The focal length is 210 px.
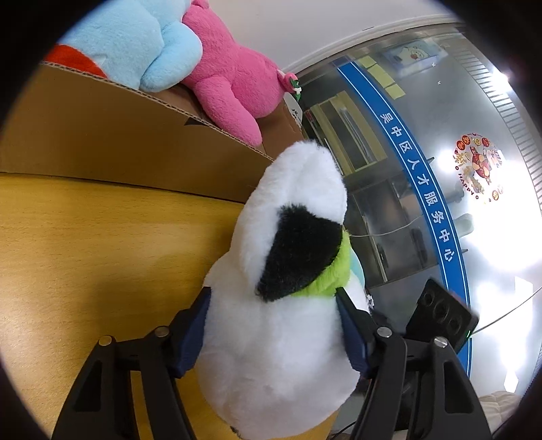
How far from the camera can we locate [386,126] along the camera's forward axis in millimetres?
725

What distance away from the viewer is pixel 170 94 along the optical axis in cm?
19.2

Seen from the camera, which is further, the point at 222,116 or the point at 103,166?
the point at 222,116

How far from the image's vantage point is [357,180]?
0.825m

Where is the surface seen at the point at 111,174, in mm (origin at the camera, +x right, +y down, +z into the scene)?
(-114, -43, 112)

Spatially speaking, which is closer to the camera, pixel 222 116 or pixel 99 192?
pixel 99 192

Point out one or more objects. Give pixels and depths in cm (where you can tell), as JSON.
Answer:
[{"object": "pink plush", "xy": [234, 78], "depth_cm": 22.4}, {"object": "wooden table", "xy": [85, 244]}, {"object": "light blue plush", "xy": [136, 37]}, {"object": "cardboard box", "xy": [112, 135], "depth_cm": 8.1}]

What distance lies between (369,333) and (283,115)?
0.410 m

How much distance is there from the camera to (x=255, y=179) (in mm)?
205

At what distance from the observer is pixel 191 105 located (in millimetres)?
222

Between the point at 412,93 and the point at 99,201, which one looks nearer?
the point at 99,201

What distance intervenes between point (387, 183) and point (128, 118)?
0.895m

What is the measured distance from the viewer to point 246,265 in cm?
9.9

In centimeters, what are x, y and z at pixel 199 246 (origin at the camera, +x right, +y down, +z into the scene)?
(-6.7, 1.1, 18.5)

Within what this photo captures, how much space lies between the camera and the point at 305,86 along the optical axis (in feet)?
2.991

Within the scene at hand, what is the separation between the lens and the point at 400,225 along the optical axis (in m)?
0.741

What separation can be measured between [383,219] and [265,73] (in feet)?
2.415

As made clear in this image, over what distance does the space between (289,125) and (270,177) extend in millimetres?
310
